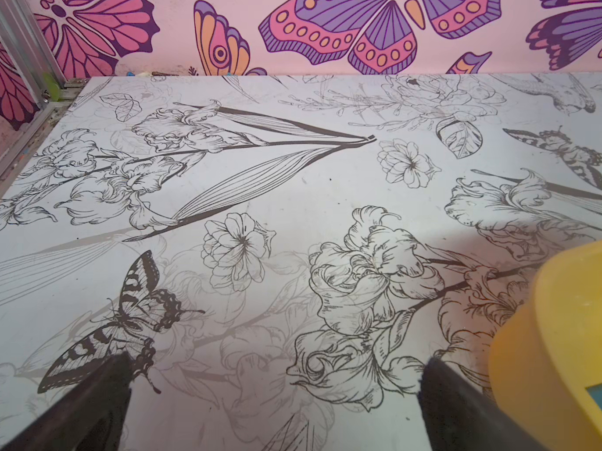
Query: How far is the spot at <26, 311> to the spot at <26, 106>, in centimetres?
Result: 34.2 centimetres
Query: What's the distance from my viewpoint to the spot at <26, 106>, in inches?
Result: 14.8 inches
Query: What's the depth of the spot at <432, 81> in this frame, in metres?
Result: 0.379 metres
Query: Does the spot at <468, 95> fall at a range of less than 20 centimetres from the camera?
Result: nope
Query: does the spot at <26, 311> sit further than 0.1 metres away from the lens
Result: yep
